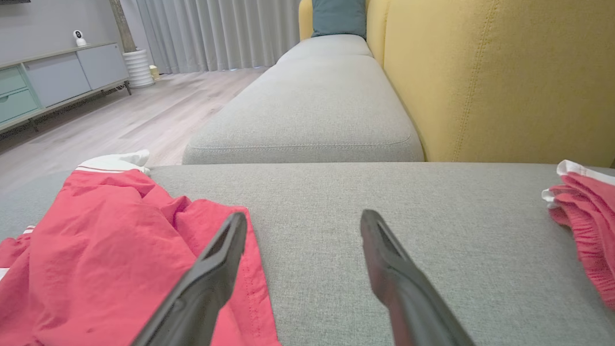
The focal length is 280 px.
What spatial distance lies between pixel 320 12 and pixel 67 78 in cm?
213.0

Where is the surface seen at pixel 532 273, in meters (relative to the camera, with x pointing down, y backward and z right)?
(0.082, -0.226, 0.185)

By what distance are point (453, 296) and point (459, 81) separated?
0.412m

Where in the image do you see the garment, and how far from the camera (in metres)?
(104, 266), 0.229 metres

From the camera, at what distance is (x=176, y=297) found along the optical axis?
0.067m

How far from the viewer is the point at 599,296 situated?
0.204 metres

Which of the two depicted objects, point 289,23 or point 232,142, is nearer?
point 232,142

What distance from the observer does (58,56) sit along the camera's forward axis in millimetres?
2135

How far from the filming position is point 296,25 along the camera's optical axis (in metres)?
3.463

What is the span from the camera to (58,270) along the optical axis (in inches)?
9.19

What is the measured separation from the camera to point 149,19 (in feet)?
11.626

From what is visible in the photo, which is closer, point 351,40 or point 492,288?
point 492,288

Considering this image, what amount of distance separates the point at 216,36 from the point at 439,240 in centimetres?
395.9

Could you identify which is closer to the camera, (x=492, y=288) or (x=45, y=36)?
(x=492, y=288)

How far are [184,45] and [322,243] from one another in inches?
161.32

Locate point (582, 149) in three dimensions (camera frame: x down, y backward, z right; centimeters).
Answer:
(-4.2, -49.2, 47.8)

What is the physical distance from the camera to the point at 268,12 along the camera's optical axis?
11.227ft

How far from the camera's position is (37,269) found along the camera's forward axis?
0.227 metres
